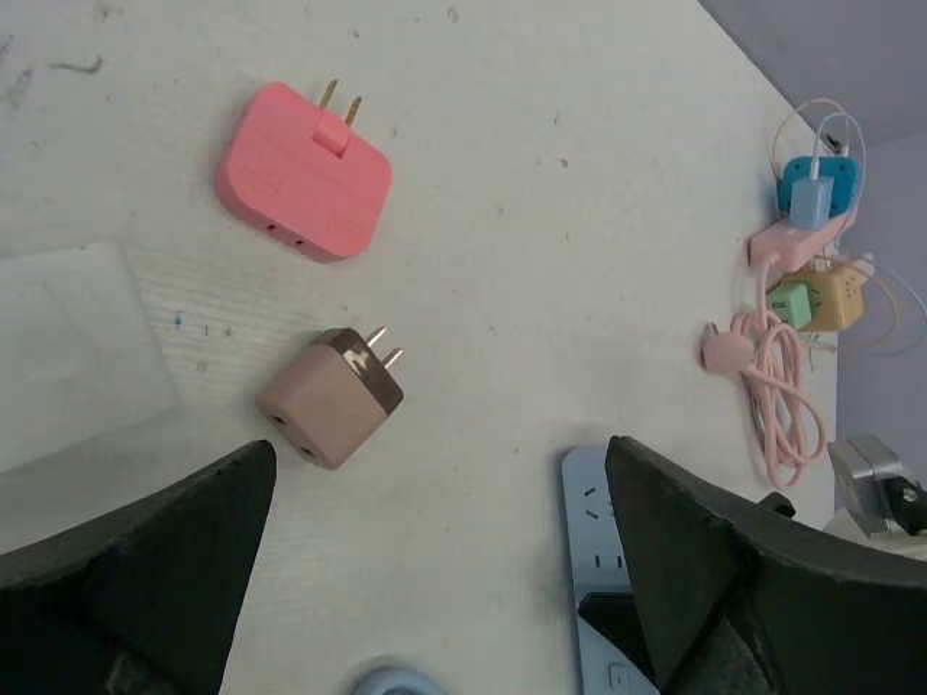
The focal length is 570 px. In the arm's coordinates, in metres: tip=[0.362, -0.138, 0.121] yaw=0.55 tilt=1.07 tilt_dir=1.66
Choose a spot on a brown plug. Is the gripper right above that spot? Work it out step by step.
Brown plug: pixel (330, 398)
Going straight down, the gripper lands at: (305, 427)
Offset right in the picture ≈ 0.010 m
Offset up in the picture ≈ 0.010 m
Picture right, in the arm's axes = (cos(yaw), sin(yaw)) = (cos(0.55), sin(0.55)) = (0.853, 0.523)
Picture up, in the arm's axes = (-sin(yaw), cos(yaw)) = (-0.523, 0.853)
Move = offset right · picture right + offset up · picture up = 0.010 · (0.853, 0.523) + 0.010 · (-0.523, 0.853) = (0.003, 0.014) m
Goal = tip + move = (0.362, -0.138) + (0.003, 0.014) = (0.365, -0.124) m
Distance to move = √(0.003² + 0.014²) = 0.014 m
Lined up (within 0.02 m)? 0.014 < 0.02, so yes
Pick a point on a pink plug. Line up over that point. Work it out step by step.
Pink plug: pixel (306, 171)
Going straight down, the gripper lands at: (305, 427)
Offset right in the picture ≈ 0.001 m
Offset up in the picture ≈ 0.103 m
Picture right, in the arm's axes = (cos(yaw), sin(yaw)) = (cos(0.55), sin(0.55)) = (0.853, 0.523)
Picture up, in the arm's axes = (-sin(yaw), cos(yaw)) = (-0.523, 0.853)
Move = offset right · picture right + offset up · picture up = 0.001 · (0.853, 0.523) + 0.103 · (-0.523, 0.853) = (-0.053, 0.088) m
Goal = tip + move = (0.362, -0.138) + (-0.053, 0.088) = (0.309, -0.050) m
Distance to move = √((-0.053)² + 0.088²) = 0.103 m
Already lined up (within 0.02 m)? 0.103 ≥ 0.02, so no
